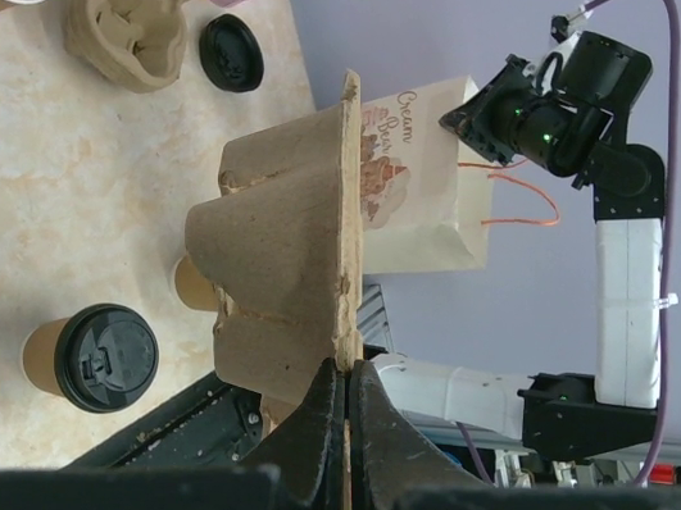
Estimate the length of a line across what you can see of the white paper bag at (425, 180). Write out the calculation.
True span ~ 24.4 cm
Endpoints: (422, 87), (429, 271)
Span in the image = sqrt((429 - 422)**2 + (271 - 87)**2) = 184 px
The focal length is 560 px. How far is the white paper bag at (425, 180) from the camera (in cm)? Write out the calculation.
Distance from the camera = focal length * true span / span in the image = 560 * 24.4 / 184 = 74.3 cm
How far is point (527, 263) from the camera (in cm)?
88.4
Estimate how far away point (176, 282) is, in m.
0.622
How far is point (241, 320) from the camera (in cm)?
17.4
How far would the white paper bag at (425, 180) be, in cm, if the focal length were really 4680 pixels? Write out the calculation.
Distance from the camera = focal length * true span / span in the image = 4680 * 24.4 / 184 = 620.6 cm
